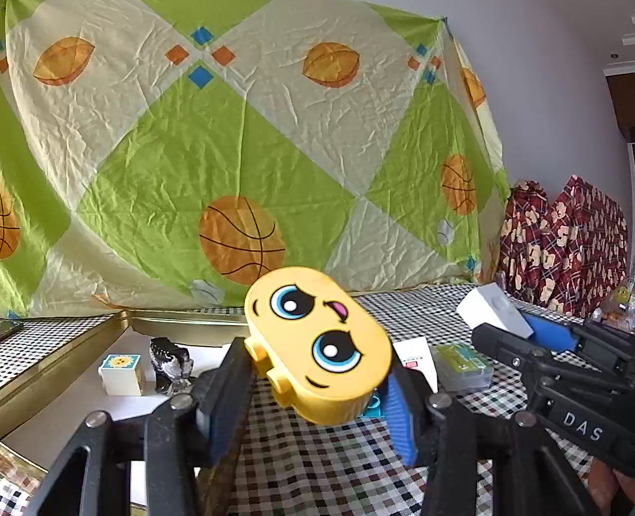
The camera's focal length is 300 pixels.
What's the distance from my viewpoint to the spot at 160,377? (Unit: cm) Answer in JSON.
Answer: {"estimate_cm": 24.9}
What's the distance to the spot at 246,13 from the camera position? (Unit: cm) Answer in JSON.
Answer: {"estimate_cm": 45.6}
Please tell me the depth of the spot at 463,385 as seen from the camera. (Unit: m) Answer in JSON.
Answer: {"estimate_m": 0.253}
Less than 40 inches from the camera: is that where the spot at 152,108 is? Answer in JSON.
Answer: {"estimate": true}
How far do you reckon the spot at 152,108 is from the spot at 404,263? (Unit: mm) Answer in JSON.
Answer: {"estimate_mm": 607}
